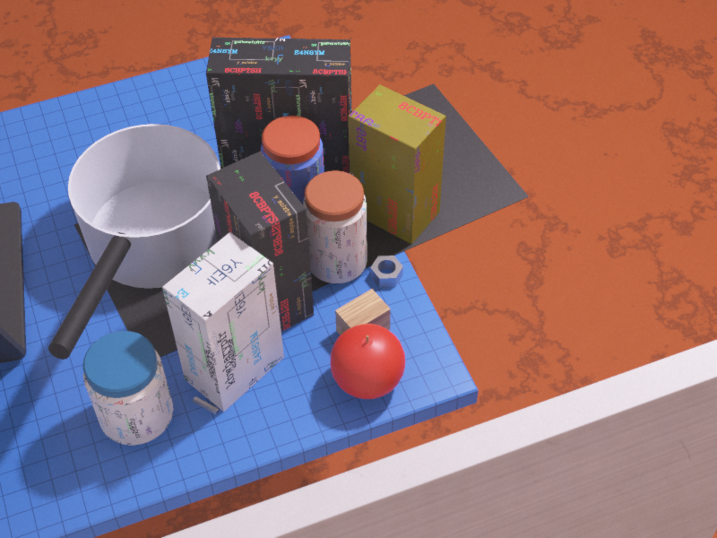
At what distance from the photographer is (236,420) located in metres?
1.202

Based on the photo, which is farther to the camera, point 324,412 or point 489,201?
point 489,201

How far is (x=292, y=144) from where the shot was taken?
123.2cm

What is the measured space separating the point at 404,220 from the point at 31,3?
1730 mm

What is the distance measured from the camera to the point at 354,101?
8.217ft

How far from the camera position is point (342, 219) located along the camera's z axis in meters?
1.218

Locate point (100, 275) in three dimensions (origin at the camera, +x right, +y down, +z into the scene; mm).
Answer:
(-266, 7, 1186)

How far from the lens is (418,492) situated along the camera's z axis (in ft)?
1.880

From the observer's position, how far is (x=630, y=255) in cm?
223.4

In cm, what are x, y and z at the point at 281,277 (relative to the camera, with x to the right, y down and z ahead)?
(-8.0, 0.9, 119.6)

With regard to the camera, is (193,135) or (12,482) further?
(193,135)

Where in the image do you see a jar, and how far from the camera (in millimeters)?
(127, 387), 1103 millimeters

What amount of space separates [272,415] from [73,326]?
8.87 inches

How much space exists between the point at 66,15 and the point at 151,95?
4.311 ft

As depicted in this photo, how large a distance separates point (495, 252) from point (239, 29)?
33.80 inches

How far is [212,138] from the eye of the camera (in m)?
1.452

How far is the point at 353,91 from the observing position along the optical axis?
2.524 metres

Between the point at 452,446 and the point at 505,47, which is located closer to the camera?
the point at 452,446
